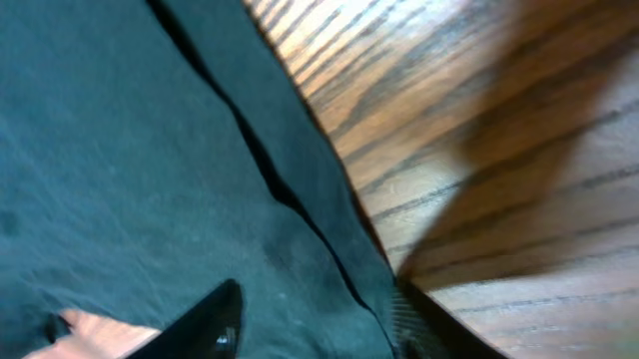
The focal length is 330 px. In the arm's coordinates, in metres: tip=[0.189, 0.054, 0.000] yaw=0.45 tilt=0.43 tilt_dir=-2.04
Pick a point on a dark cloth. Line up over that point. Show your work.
Dark cloth: at (174, 187)
Going straight down, the gripper lands at: (327, 268)
Offset right in the image ≈ -0.057 m
Offset up in the image ≈ 0.014 m
Image right, in the arm's axes = (cos(yaw), sin(yaw)) = (cos(0.45), sin(0.45)) = (0.900, 0.435)
Image up, in the arm's axes = (-sin(yaw), cos(yaw)) = (-0.435, 0.900)
Move = offset right × image right + offset up × image up = -0.057 × (0.900, 0.435) + 0.014 × (-0.435, 0.900) = (-0.057, -0.012) m
New position = tip + move = (0.189, 0.054) + (-0.057, -0.012) = (0.132, 0.042) m
Length of the move = √((-0.057)² + (-0.012)²) = 0.058 m
Lined up before moving (within 0.02 m)? 0.058 ≥ 0.02, so no
